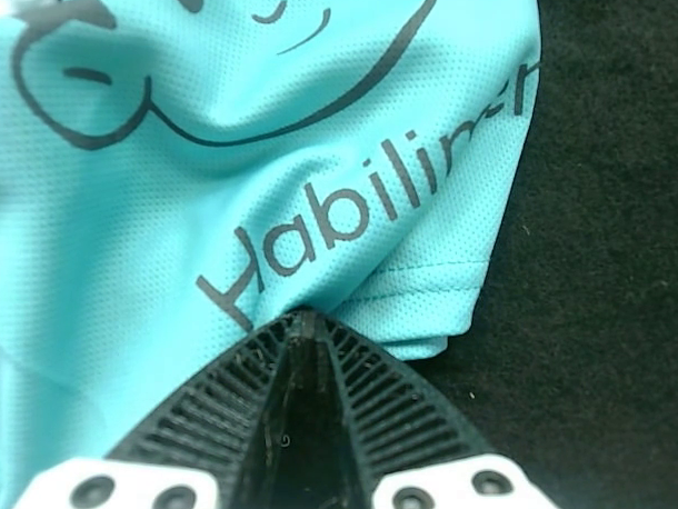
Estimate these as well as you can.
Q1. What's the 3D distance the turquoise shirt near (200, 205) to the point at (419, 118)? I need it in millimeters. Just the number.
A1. 62

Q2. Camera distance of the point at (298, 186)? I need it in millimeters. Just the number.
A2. 131

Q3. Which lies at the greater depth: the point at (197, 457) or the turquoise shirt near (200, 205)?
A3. turquoise shirt near (200, 205)

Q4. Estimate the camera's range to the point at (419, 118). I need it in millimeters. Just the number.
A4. 124

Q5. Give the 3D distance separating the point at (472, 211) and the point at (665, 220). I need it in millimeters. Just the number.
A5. 53

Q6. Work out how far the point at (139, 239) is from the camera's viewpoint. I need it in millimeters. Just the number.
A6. 131

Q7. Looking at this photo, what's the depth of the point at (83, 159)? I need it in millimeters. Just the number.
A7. 117

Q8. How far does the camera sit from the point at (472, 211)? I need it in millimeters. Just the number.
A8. 129

